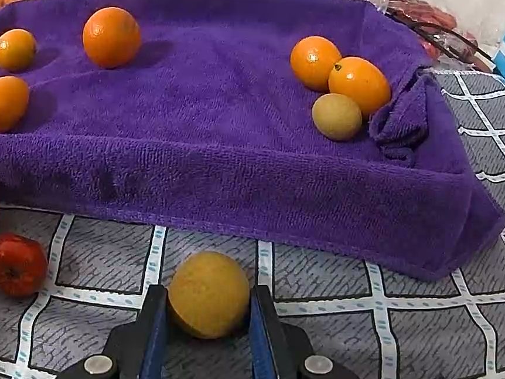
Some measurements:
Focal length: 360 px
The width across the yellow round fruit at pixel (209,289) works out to one inch.
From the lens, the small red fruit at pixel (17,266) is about five inches away.
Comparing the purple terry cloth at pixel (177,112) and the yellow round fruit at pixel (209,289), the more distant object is the purple terry cloth.
